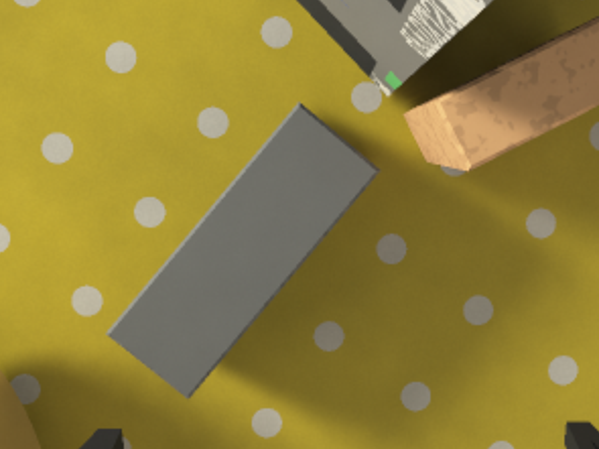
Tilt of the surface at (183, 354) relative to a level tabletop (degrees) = 0 degrees
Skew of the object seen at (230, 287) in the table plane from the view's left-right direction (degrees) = 50 degrees
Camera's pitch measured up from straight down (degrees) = 7 degrees
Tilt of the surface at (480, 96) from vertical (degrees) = 89 degrees
